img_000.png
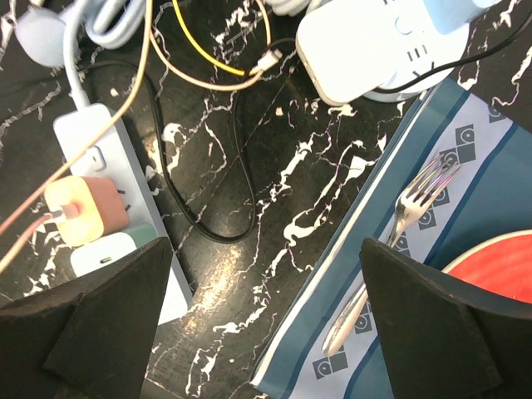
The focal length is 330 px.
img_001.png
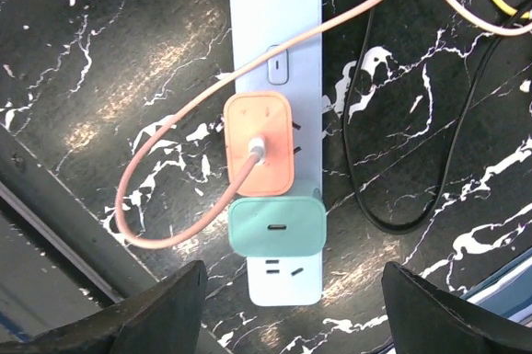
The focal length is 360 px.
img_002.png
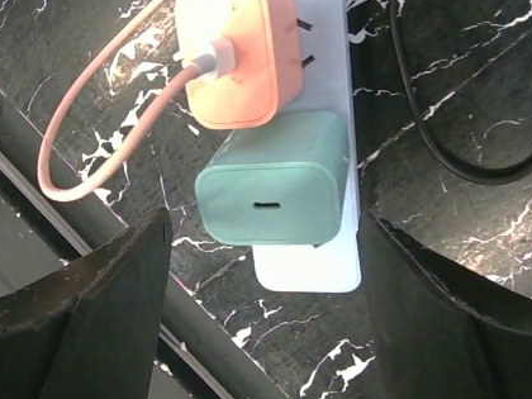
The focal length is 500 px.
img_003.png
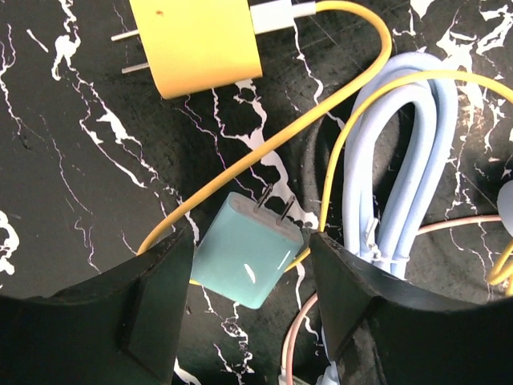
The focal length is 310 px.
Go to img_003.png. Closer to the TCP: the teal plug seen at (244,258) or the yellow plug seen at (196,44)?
The teal plug
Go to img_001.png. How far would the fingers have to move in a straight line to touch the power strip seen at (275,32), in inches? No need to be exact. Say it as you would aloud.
Four inches
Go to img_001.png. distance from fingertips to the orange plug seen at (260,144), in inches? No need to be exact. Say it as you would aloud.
Two inches
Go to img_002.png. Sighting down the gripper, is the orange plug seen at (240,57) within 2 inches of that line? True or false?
True
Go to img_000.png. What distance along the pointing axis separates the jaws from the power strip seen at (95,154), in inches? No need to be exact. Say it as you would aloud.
Four inches
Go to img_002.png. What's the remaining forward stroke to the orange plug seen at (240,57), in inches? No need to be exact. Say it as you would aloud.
One inch
